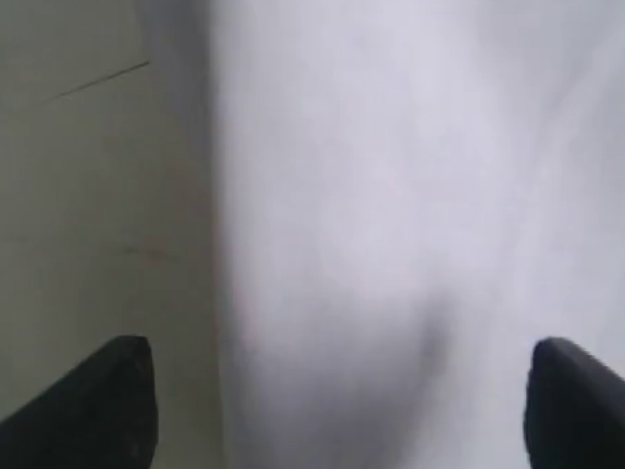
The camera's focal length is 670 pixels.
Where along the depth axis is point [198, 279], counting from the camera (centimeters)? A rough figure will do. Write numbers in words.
Fifty-four centimetres.
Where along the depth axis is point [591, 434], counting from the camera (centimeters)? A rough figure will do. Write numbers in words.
Nine centimetres.
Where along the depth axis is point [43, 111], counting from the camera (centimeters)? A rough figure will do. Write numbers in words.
Seventy-nine centimetres.
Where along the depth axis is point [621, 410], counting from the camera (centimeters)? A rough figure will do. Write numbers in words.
Nine centimetres.
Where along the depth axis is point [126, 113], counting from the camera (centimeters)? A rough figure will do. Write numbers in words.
Seventy-six centimetres.
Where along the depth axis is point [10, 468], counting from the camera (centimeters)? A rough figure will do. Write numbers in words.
Eight centimetres.
